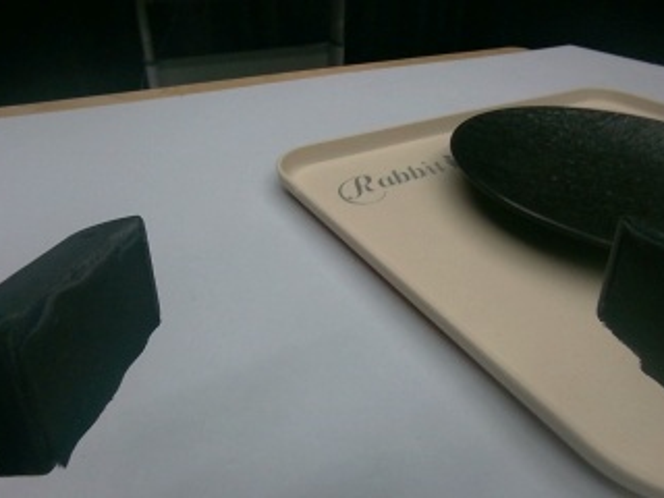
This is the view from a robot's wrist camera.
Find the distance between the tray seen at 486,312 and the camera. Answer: 19 cm
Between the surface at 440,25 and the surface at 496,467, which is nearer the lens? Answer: The surface at 496,467
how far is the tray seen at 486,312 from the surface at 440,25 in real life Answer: 218 cm
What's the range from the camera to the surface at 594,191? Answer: 28 cm
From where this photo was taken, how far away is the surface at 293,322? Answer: 19 cm
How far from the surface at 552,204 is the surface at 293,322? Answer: 17 cm
